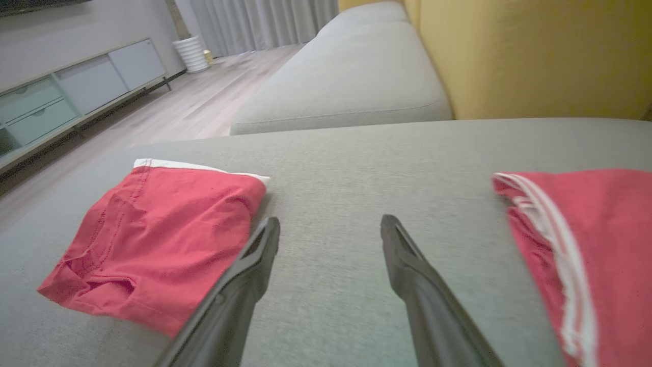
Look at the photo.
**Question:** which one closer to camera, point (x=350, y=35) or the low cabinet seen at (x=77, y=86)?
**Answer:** Point (x=350, y=35)

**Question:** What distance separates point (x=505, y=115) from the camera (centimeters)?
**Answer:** 46.2 cm

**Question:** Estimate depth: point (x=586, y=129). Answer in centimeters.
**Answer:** 31.9 cm

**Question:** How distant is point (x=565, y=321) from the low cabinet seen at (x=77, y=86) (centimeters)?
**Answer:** 273.9 cm

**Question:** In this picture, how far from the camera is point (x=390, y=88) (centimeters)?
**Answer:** 58.3 cm

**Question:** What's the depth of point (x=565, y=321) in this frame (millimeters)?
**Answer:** 137 mm

